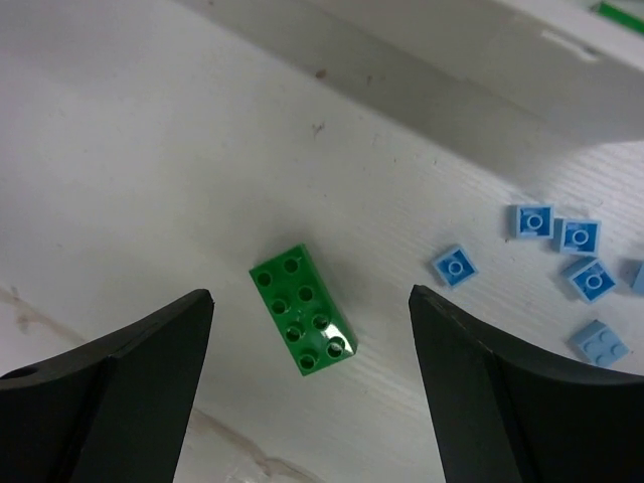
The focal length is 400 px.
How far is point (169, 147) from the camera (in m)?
0.217
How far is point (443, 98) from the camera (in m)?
0.190
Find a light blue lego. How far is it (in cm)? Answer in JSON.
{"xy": [598, 342], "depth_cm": 18.2}
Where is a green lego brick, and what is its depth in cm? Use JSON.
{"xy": [318, 337], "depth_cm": 20.3}
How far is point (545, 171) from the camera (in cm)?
18.6
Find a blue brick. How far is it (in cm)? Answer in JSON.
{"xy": [455, 267], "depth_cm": 19.1}
